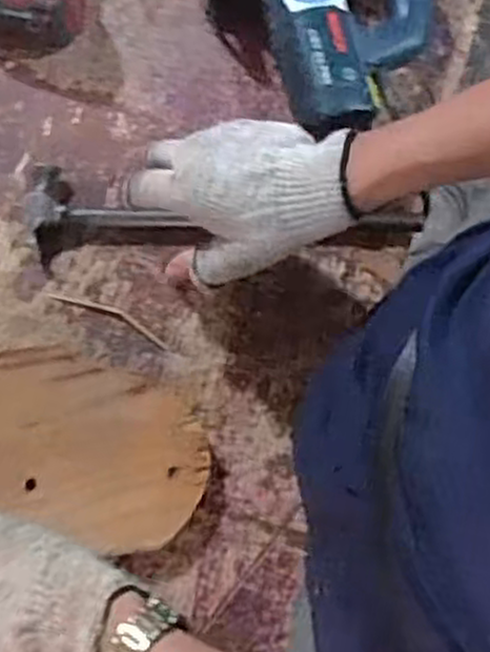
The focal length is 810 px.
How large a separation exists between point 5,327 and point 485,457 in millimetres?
391

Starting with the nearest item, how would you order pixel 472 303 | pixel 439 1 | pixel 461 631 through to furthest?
1. pixel 461 631
2. pixel 472 303
3. pixel 439 1

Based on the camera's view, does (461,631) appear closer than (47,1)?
Yes

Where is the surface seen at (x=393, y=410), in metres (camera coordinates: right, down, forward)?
(0.073, 0.041, 0.412)

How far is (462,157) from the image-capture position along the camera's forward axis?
0.456 metres

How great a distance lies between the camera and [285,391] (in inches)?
24.51

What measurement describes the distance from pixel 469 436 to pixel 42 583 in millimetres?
245

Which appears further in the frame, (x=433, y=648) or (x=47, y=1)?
(x=47, y=1)

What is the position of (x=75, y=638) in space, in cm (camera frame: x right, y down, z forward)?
(-9.0, 16.3, 44.5)

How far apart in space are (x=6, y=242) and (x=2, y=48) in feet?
0.547

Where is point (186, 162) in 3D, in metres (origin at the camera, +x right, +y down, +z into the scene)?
(-0.038, -0.106, 0.517)

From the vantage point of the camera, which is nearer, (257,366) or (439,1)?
(257,366)

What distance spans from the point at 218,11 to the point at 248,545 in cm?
42.2

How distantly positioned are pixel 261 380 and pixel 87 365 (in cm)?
13.0

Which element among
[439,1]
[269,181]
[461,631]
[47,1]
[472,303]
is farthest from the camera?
[439,1]

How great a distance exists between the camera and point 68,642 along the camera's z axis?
0.448 m

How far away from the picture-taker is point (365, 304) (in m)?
0.638

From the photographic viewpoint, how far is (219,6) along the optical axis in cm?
65.5

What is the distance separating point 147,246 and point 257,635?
11.40 inches

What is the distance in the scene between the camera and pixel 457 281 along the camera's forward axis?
42.6cm

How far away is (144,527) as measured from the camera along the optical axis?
0.577 meters

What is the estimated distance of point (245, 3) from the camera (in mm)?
650

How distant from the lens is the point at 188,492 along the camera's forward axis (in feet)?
1.914
